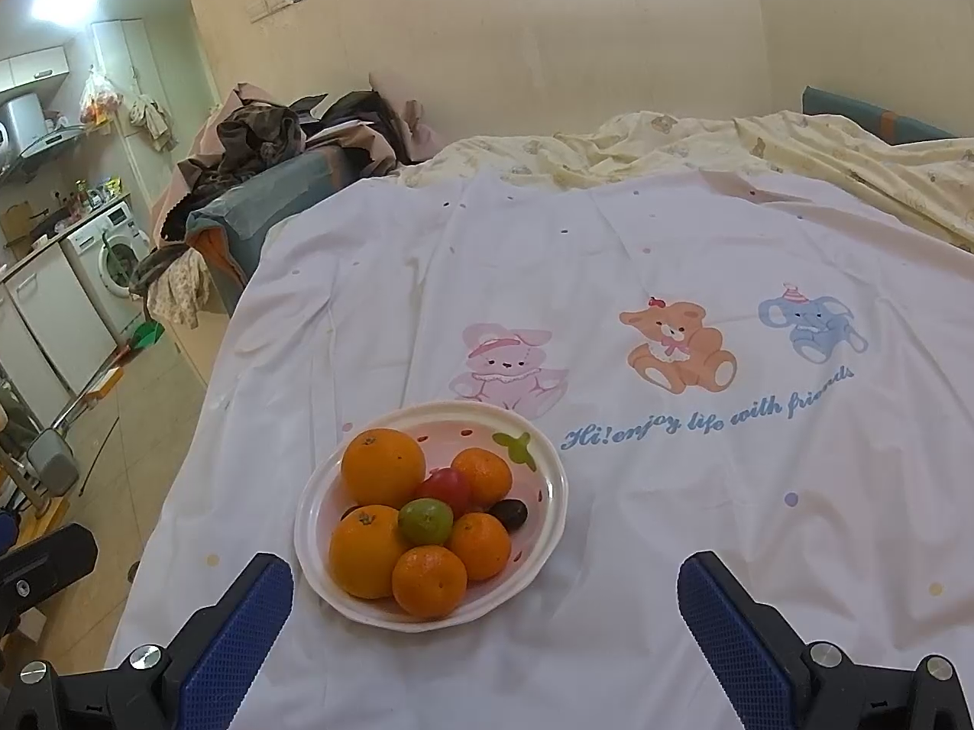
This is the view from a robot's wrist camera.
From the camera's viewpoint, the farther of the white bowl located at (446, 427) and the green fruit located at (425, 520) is the white bowl.
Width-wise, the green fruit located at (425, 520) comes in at 33 mm.
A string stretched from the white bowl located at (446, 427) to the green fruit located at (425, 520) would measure 130 mm.
